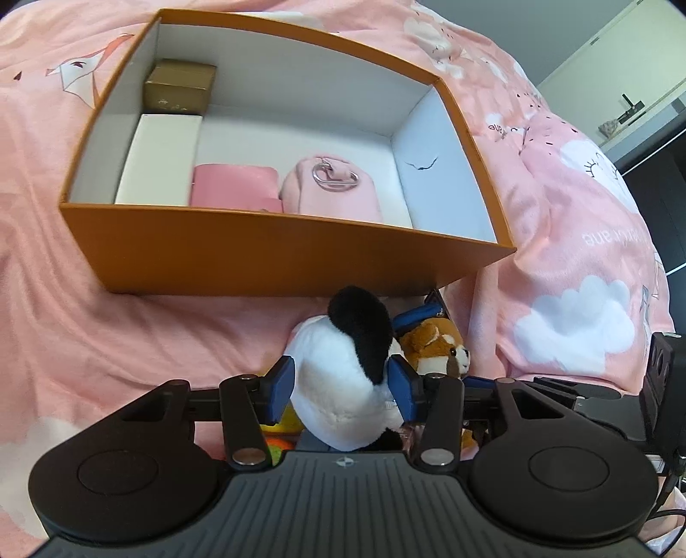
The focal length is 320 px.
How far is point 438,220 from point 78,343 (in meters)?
0.326

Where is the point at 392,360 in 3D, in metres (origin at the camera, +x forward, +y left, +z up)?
(0.139, -0.022, -0.033)

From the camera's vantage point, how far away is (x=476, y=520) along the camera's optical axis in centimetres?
4.2

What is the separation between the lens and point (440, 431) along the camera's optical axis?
69 mm

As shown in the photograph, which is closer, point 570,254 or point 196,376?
point 196,376

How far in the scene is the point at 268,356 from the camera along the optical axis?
22.9 cm

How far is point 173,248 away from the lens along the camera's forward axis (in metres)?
0.149

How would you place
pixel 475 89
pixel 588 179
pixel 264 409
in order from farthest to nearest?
pixel 475 89 → pixel 588 179 → pixel 264 409

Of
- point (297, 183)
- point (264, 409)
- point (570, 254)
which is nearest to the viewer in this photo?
point (264, 409)

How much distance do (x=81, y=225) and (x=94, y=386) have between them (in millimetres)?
103

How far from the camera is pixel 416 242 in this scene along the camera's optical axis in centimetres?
19.0

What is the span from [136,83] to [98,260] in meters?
0.151

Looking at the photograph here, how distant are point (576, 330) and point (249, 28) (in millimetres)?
442

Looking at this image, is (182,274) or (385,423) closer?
(385,423)

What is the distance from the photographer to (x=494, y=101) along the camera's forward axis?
0.662 m

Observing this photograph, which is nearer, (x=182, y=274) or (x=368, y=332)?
(x=368, y=332)

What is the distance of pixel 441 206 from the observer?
30.6 cm

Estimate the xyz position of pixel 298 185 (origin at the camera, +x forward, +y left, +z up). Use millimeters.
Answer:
(258, 39, 85)

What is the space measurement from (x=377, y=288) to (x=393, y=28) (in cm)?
50.9

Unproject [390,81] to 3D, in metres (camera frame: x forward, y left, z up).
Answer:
(0.294, -0.051, 0.223)

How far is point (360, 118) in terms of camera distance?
0.346 m

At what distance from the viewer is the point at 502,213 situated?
0.240m

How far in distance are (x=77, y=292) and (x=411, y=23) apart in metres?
0.695
